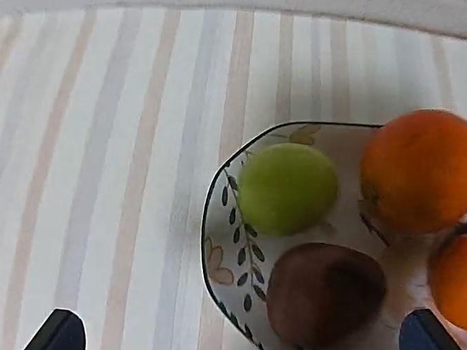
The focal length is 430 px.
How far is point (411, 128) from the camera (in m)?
0.230
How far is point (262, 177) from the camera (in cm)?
24.0
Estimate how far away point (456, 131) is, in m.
0.223
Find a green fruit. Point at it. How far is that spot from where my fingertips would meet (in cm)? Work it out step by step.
Where the fingertips would meet: pixel (239, 304), depth ~ 13.1 cm
Green fruit: pixel (289, 184), depth ~ 23.8 cm
Ahead = object depth - fingertip depth = 23.8 - 13.1 = 10.7 cm
Right of the fingertips ~ 2.8 cm
Down from the fingertips ~ -4.0 cm
Distance = sqrt(ahead**2 + right**2 + down**2) = sqrt(10.7**2 + 2.8**2 + (-4.0)**2) = 11.8 cm
